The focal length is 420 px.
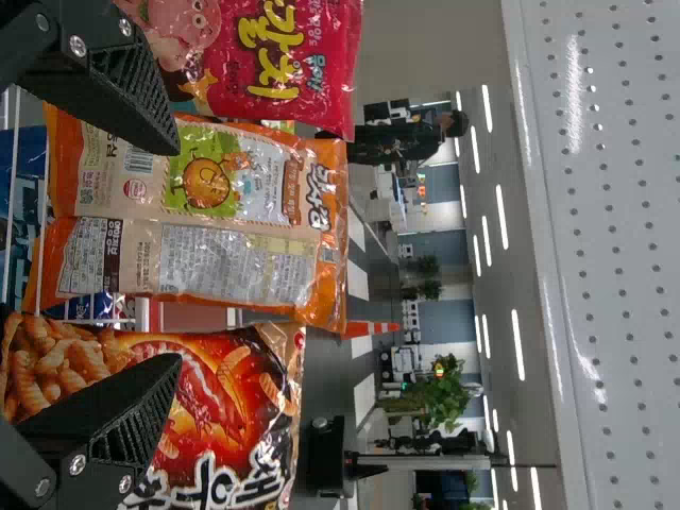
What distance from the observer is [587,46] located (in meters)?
0.330

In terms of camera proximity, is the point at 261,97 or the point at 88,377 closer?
the point at 88,377

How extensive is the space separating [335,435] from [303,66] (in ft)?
11.190

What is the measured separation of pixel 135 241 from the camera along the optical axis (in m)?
0.280

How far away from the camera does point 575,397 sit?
298 millimetres

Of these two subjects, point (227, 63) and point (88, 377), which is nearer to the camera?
point (88, 377)

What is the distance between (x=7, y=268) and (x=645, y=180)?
1.620ft

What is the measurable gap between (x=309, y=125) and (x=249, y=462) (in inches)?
11.15

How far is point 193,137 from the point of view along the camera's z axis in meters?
0.301

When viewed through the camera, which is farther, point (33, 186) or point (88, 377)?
point (33, 186)

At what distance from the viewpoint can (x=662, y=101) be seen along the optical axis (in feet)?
1.029

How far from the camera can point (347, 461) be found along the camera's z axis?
3477 millimetres

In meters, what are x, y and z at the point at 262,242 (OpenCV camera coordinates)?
(-0.061, -0.007, 0.313)

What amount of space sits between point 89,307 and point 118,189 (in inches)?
4.25

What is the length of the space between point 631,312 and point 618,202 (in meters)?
0.082

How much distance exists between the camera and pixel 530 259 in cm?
32.3

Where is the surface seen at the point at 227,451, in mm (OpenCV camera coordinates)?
(-79, 135, 283)

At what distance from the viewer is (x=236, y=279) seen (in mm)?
309

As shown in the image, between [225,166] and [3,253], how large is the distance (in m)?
0.196

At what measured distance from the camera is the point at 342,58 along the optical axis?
0.370 metres

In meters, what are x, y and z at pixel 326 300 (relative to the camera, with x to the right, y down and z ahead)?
(-0.015, 0.039, 0.346)
